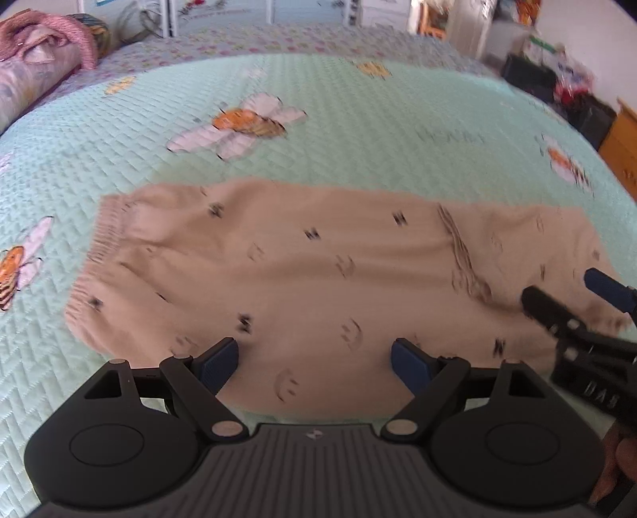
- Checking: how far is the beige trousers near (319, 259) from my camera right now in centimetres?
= 19.1
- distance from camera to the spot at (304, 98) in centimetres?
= 38.0
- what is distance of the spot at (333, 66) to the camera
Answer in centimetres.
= 49.8
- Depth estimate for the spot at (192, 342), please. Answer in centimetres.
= 14.8
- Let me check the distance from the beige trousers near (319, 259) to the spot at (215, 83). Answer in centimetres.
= 43.3
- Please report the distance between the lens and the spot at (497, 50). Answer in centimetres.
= 151.5
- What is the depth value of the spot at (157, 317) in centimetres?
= 15.1
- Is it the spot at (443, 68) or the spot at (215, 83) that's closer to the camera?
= spot at (215, 83)
